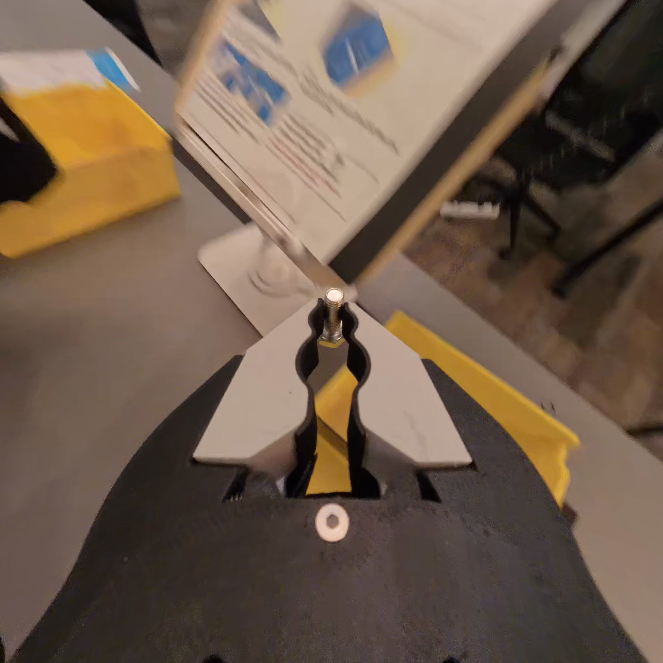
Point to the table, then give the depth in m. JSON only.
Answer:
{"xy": [107, 323], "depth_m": 0.375}

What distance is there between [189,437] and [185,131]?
0.354m

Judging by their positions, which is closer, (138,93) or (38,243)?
(38,243)

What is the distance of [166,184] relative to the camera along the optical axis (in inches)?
18.49

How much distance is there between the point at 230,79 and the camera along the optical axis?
0.953 ft

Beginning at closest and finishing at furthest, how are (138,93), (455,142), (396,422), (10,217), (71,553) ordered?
(396,422)
(455,142)
(71,553)
(10,217)
(138,93)

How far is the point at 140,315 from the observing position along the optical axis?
1.263 feet

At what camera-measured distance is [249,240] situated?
0.468 m

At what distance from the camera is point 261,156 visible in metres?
0.272

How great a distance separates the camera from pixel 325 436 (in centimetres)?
33.1

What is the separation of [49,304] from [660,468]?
0.839 m

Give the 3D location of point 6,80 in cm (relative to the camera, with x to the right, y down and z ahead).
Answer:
(-74.7, -57.6, 63.9)

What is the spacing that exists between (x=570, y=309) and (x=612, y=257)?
597 millimetres

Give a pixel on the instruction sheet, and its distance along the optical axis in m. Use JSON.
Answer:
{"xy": [323, 125], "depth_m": 0.243}

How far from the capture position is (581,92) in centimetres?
131.0

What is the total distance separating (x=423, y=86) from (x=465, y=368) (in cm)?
25.0

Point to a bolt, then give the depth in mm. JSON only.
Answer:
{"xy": [333, 317], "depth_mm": 135}

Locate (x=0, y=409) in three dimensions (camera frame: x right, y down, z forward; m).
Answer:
(-0.370, 0.088, 0.311)

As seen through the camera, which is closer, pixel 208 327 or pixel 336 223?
pixel 336 223

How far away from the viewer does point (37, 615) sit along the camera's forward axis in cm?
24.1
